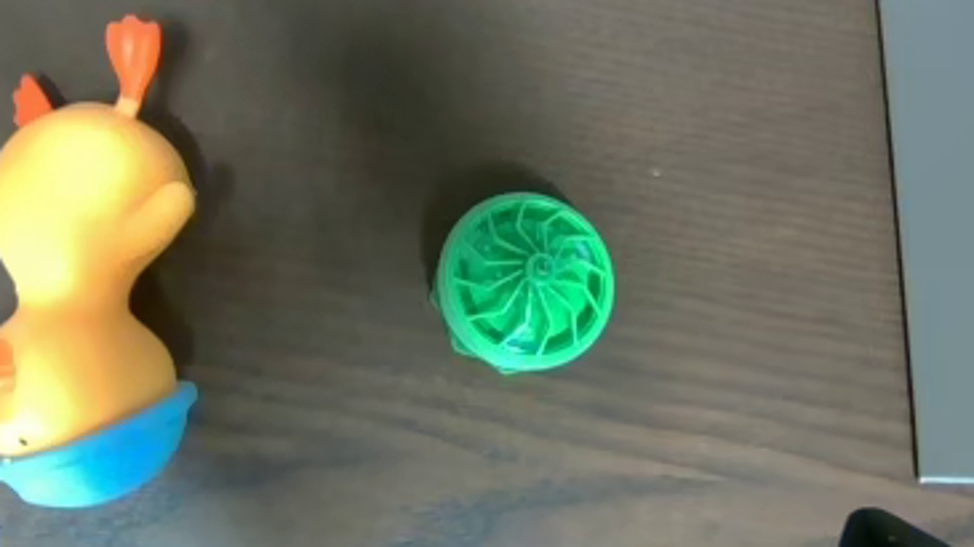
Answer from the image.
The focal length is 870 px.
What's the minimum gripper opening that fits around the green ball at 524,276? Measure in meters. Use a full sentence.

The real width of the green ball at 524,276 is roughly 0.053m.

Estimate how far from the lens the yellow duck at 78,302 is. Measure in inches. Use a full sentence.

The range from the camera to the yellow duck at 78,302 is 8.5in.

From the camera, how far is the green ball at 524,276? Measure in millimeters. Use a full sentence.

The green ball at 524,276 lies at roughly 243mm from the camera.

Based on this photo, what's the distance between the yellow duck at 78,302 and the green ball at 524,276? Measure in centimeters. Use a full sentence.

Taking depth into account, the yellow duck at 78,302 and the green ball at 524,276 are 11.8cm apart.

